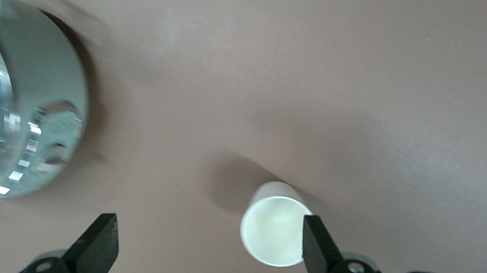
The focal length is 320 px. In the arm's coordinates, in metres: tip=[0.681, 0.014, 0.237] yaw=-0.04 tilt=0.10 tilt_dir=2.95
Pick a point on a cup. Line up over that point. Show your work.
Cup: at (262, 241)
Going straight down, the gripper lands at: (239, 147)
Offset right in the picture: about 0.028 m
Offset up in the picture: about -0.095 m
Picture right, in the arm's axes = (cos(yaw), sin(yaw)) = (cos(-0.04), sin(-0.04)) = (0.999, -0.040)
Picture up, in the arm's axes = (-sin(yaw), cos(yaw)) = (0.040, 0.999)
Move = offset right * picture right + offset up * picture up = 0.028 * (0.999, -0.040) + (-0.095) * (0.040, 0.999) = (0.024, -0.096) m
Goal = tip + move = (0.681, 0.014) + (0.024, -0.096) = (0.705, -0.082) m
Length of the move = sqrt(0.024^2 + (-0.096)^2) = 0.099 m
Lined up before the move (within 0.02 m)? 0.099 >= 0.02, so no
